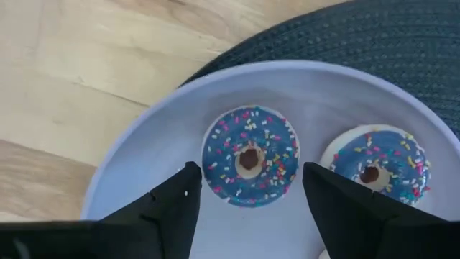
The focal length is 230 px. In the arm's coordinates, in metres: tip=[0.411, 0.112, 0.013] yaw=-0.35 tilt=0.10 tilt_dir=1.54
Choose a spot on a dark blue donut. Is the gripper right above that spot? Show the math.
Dark blue donut: pixel (250, 156)
Spot straight below the gripper: (252, 170)
Gap right in the image ≈ -0.001 m
Gap up in the image ≈ 0.009 m
Image right, in the arm's axes = (cos(yaw), sin(yaw)) = (cos(-0.35), sin(-0.35)) = (0.939, -0.343)
Image up, in the arm's axes = (-sin(yaw), cos(yaw)) = (0.343, 0.939)
Move = gap right * image right + gap up * image up = -0.001 * (0.939, -0.343) + 0.009 * (0.343, 0.939) = (0.002, 0.009) m
New position = tip + move = (0.411, 0.112) + (0.002, 0.009) = (0.413, 0.121) m
Length of the move = sqrt(0.002^2 + 0.009^2) = 0.009 m
Lined up (within 0.02 m)? 0.009 < 0.02, so yes
